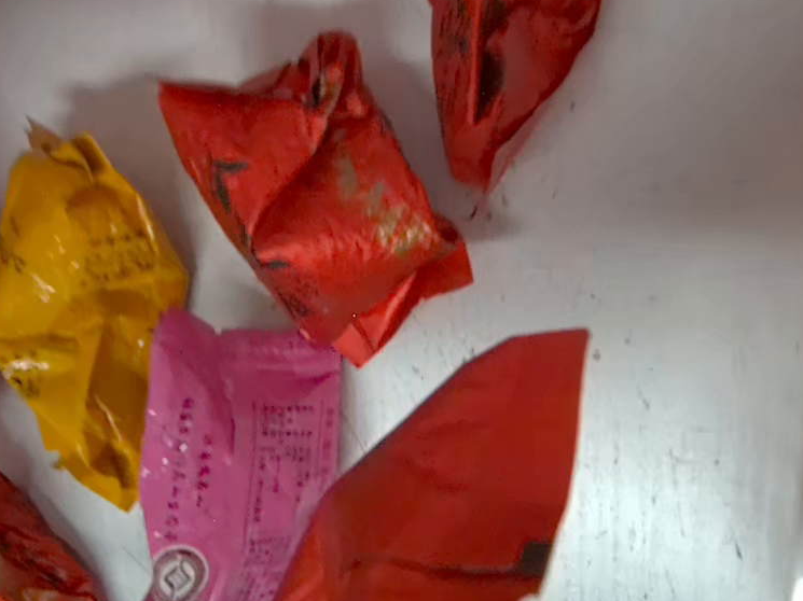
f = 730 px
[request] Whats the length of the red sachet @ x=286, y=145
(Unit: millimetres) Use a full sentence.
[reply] From one end to the other, the red sachet @ x=286, y=145 is roughly 75 mm.
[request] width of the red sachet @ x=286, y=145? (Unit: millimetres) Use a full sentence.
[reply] In reality, the red sachet @ x=286, y=145 is 49 mm wide.
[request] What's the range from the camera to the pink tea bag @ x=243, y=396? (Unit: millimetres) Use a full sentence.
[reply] The camera sees the pink tea bag @ x=243, y=396 at a depth of 212 mm.
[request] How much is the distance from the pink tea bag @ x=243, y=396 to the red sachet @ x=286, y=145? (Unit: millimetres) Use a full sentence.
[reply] The segment joining the pink tea bag @ x=243, y=396 and the red sachet @ x=286, y=145 has a length of 72 mm.
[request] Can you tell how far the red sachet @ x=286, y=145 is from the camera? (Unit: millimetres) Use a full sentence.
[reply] The z-distance from the camera to the red sachet @ x=286, y=145 is 186 mm.
